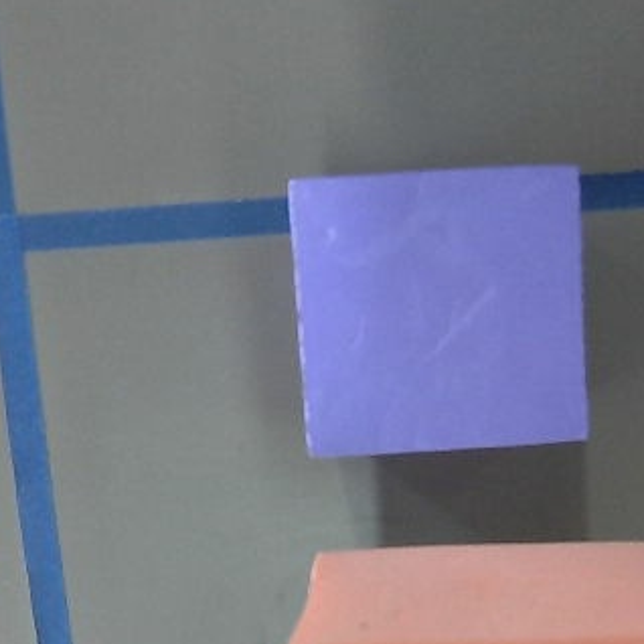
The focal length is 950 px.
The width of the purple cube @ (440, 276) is 0.06 m.
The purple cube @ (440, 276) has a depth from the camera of 0.20 m.
